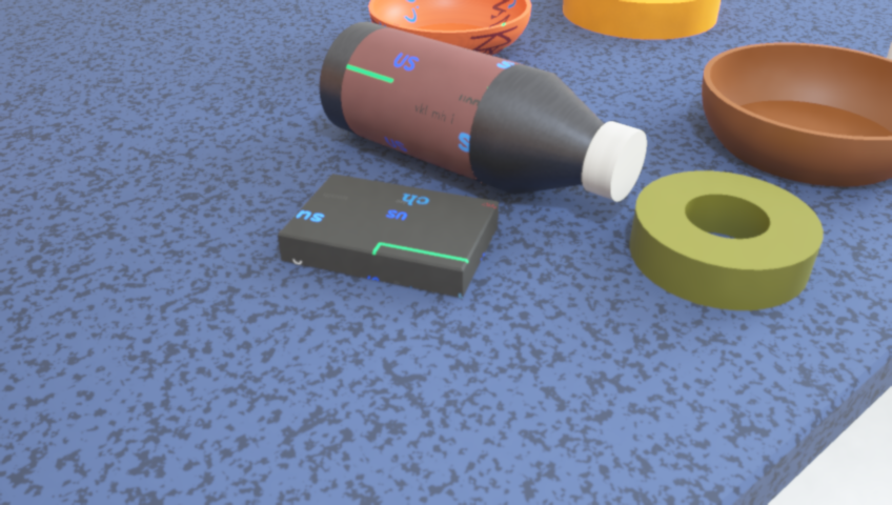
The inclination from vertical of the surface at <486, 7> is 35°.
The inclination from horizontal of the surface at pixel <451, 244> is 0°.
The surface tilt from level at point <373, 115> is 89°.
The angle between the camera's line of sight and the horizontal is 36°.
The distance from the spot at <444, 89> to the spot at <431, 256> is 0.08 meters.
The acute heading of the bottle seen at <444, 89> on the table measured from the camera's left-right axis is 38°.
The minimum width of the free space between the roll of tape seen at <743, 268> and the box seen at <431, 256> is 0.05 meters.
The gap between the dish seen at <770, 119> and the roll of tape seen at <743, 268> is 0.03 meters.
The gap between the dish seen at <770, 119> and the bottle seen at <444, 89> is 0.06 meters.
